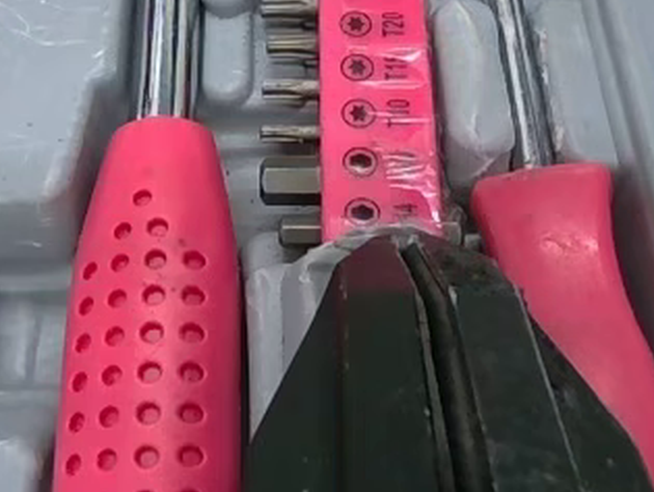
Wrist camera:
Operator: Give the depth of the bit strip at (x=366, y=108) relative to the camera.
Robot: 113 millimeters
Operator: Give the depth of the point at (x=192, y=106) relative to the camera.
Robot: 118 millimeters
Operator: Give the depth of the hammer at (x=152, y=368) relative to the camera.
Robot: 97 millimeters
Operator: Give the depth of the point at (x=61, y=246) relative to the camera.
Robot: 109 millimeters
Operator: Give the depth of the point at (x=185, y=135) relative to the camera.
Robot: 110 millimeters
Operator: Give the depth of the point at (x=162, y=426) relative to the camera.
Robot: 93 millimeters
